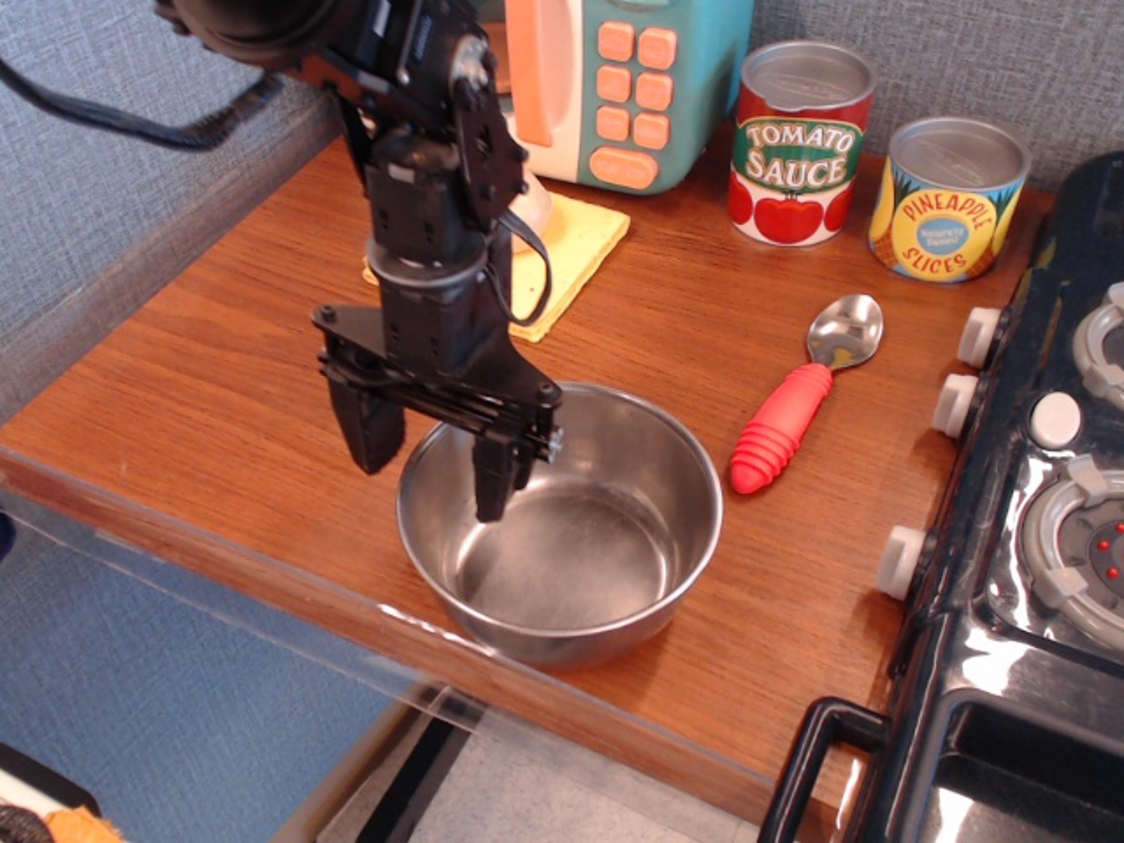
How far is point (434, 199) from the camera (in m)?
0.328
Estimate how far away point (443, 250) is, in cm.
34.0
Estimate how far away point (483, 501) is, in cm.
40.3
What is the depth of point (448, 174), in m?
0.324
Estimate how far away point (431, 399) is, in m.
0.395
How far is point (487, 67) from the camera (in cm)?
31.1
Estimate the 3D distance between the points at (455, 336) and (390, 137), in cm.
6.9
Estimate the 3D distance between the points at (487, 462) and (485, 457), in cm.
0.2
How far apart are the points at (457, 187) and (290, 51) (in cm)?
9.9
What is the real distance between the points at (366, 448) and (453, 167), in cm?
13.6
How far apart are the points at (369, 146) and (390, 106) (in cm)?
4.8
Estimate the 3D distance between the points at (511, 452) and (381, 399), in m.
0.072
